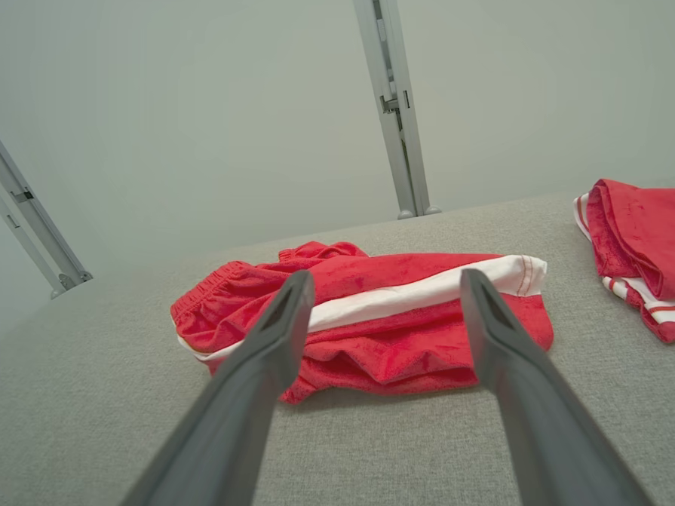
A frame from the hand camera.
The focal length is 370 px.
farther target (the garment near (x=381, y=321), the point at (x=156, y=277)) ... The point at (x=156, y=277).
